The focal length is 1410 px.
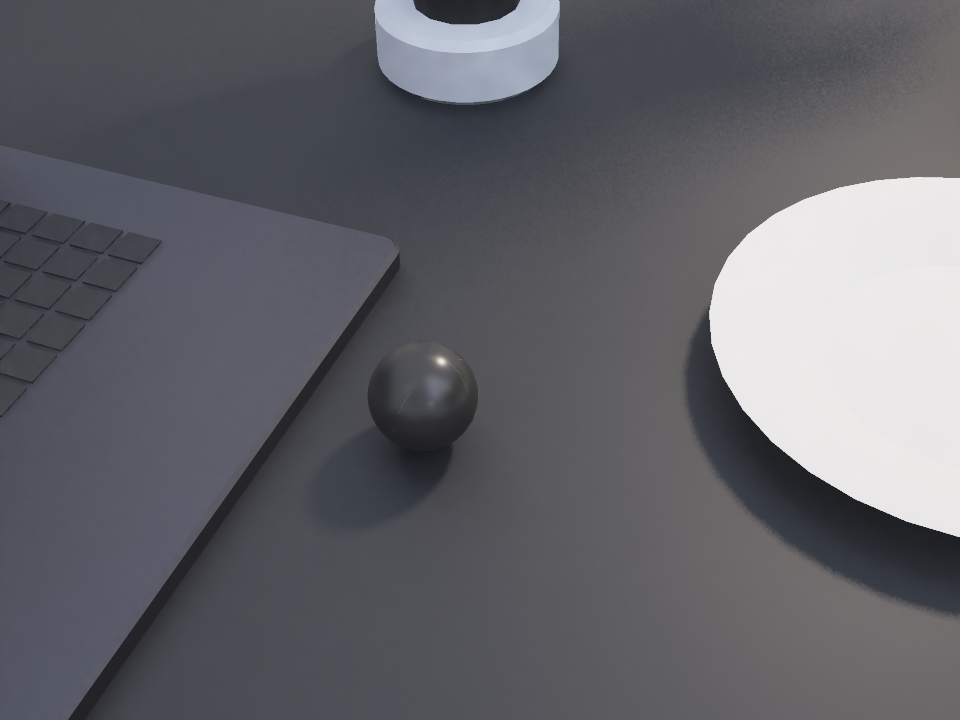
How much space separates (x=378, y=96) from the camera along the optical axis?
692 millimetres

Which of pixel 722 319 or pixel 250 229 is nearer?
pixel 722 319

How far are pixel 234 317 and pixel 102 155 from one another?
154 millimetres

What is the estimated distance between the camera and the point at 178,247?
0.586 meters

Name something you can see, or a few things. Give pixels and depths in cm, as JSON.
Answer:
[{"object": "ball", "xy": [422, 395], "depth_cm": 48.7}]

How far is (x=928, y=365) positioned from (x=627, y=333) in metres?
0.115

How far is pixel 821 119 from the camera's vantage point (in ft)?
2.197

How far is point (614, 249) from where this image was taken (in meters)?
0.599

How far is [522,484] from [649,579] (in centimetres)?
6.0

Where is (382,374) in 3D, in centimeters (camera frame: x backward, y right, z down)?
(-49.5, -3.4, 0.5)

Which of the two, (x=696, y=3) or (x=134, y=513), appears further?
(x=696, y=3)

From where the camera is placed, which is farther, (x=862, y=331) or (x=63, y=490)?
(x=862, y=331)

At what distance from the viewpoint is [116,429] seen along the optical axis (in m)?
0.508

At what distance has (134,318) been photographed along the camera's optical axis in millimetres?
553

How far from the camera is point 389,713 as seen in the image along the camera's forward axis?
1.419ft

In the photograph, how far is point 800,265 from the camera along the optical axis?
0.571 m

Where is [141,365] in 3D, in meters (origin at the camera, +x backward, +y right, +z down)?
(-0.533, -0.128, 0.002)

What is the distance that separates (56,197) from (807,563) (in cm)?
35.5
